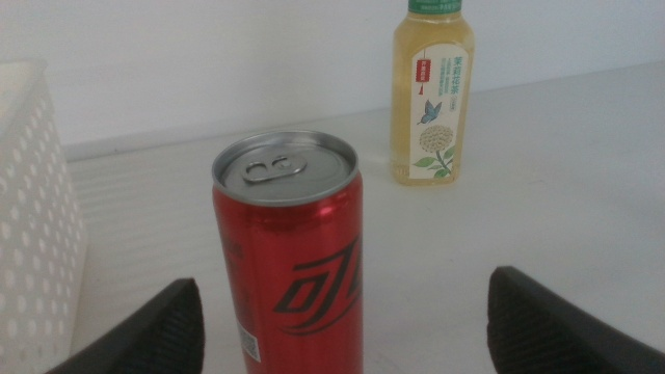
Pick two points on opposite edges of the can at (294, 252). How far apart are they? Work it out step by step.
Actual size: about 5.3 cm
Endpoints: (223, 252), (361, 252)
Size in the image = 361 - 223 = 138 px
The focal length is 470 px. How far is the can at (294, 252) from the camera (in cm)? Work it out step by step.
Depth = focal length * actual size / size in the image = 470 * 5.3 / 138 = 18.1 cm
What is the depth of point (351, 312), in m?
0.196
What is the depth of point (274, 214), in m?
0.156
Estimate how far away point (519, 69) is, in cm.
60.8
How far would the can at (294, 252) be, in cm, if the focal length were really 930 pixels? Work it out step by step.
Depth = focal length * actual size / size in the image = 930 * 5.3 / 138 = 35.7 cm
